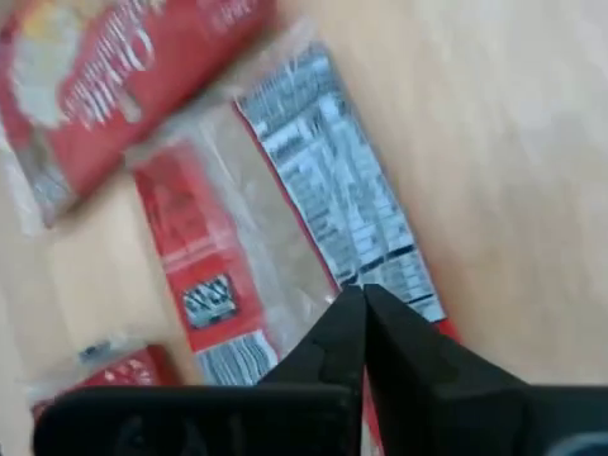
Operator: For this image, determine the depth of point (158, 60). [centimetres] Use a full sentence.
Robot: The distance from the camera to point (158, 60) is 17.3 cm.
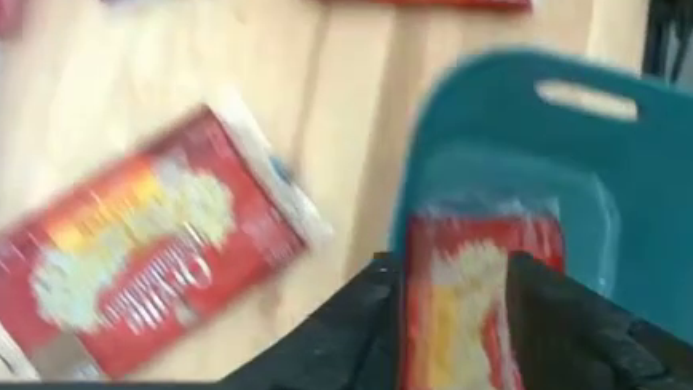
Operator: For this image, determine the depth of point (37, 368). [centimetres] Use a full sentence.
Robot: The distance from the camera to point (37, 368) is 29.5 cm.
